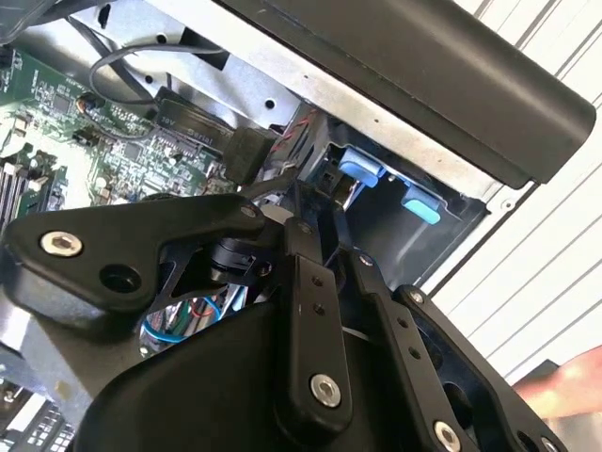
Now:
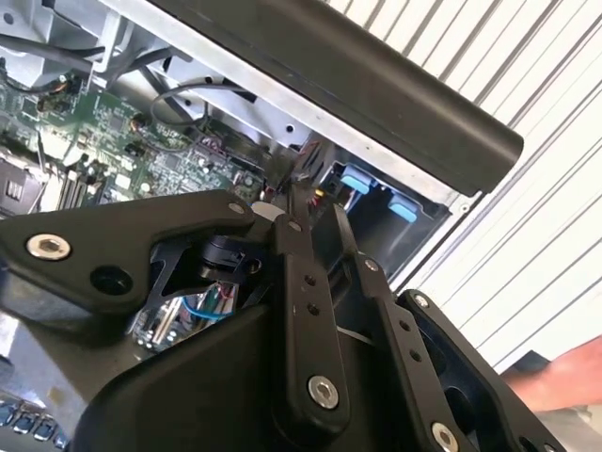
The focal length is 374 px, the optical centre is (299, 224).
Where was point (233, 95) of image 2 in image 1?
[195, 59]
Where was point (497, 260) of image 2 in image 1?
[512, 261]
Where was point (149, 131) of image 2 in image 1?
[102, 114]
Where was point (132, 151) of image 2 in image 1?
[82, 138]
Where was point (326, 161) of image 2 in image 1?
[318, 144]
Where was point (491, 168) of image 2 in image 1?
[550, 149]
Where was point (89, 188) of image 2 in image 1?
[31, 184]
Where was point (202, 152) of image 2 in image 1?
[168, 139]
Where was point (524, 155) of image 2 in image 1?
hidden
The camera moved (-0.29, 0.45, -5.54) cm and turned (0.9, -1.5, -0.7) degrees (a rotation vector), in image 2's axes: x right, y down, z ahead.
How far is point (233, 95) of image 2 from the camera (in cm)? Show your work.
Match in image 1: (195, 59)
Lens distortion: small
With the camera's turn undone = (195, 59) rotated by (-0.9, 1.5, 0.7) degrees = (208, 66)
Parallax in y = 66 - 95 = -29 px
Pixels from centre = 66 - 224 = -158 px
Depth = (focal length * move down - pixels from centre * move ahead) / parallax = (374 * 0.45 - (-158) * (-5.54)) / (-29) = (168.3 - 875.32) / (-29) = -707.02 / (-29) = 24.4 cm
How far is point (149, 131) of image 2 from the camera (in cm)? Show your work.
Match in image 1: (102, 114)
Lens distortion: small
With the camera's turn undone = (102, 114) rotated by (-0.9, 1.5, 0.7) degrees = (116, 119)
Parallax in x = 116 - 149 = -33 px
Pixels from centre = 116 - 299 = -183 px
Depth = (focal length * move right - pixels from centre * move ahead) / parallax = (374 * (-0.29) - (-183) * (-5.54)) / (-33) = (-108.46 - 1013.82) / (-33) = -1122.28 / (-33) = 34.0 cm
